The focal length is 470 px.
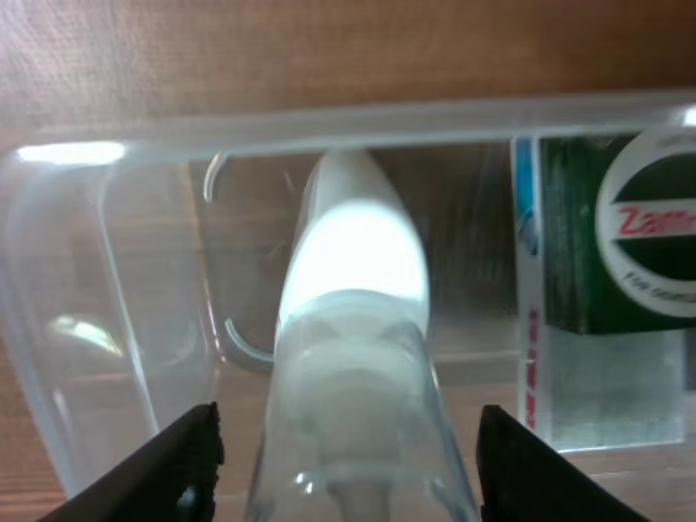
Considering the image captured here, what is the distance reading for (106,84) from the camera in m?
0.170

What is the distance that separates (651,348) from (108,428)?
0.237 meters

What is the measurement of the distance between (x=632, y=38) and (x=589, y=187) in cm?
8.4

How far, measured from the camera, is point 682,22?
17.0 cm

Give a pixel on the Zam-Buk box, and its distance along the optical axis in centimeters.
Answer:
[677, 231], 12.9 centimeters

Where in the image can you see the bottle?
[351, 290]

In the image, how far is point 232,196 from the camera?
0.188 metres

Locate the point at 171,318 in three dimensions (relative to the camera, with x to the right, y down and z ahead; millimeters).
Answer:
(-78, 25, 208)

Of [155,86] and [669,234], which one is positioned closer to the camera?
[669,234]

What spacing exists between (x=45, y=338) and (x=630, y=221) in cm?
23.1

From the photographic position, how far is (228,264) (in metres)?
0.199

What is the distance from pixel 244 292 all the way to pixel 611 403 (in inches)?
5.77

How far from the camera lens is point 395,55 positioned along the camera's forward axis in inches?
6.69

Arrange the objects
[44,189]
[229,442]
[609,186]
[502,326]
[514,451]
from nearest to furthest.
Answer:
1. [514,451]
2. [609,186]
3. [44,189]
4. [502,326]
5. [229,442]

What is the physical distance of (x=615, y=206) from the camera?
0.423ft

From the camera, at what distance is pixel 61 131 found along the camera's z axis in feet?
0.574

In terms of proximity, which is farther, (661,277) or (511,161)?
(511,161)

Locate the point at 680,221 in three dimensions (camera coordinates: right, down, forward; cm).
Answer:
(9.3, -1.1, 12.9)

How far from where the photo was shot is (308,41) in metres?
0.167
